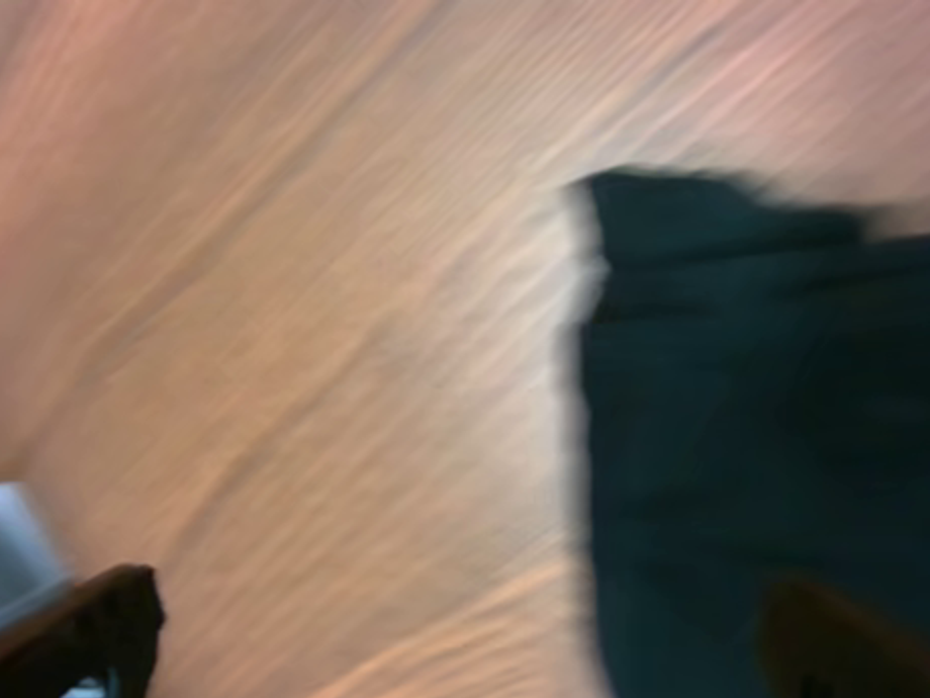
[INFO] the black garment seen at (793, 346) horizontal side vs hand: right
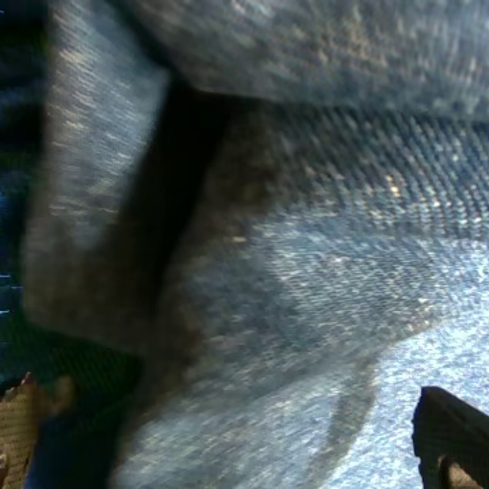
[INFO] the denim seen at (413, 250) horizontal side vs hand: right
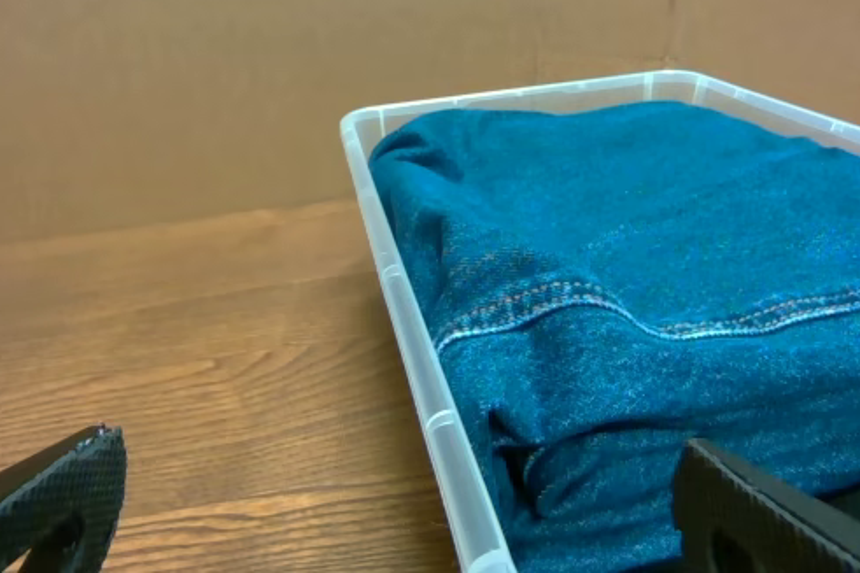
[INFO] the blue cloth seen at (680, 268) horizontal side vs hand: right
